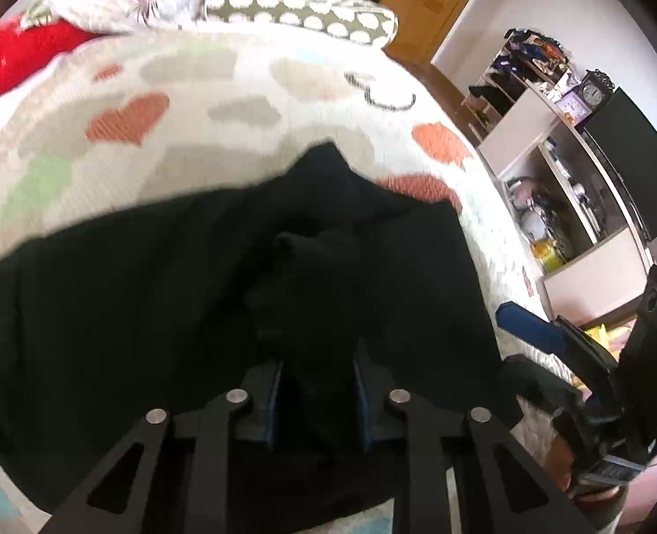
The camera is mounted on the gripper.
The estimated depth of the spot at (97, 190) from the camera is 5.6in.
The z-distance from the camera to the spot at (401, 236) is 6.6in.
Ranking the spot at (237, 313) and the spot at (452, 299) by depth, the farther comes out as the spot at (452, 299).
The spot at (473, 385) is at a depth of 5.8in.
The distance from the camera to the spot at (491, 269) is 9.1in.
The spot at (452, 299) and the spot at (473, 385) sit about 2.4in from each other.
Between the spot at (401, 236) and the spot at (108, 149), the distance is 9.8in.
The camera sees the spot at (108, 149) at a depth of 6.3in.
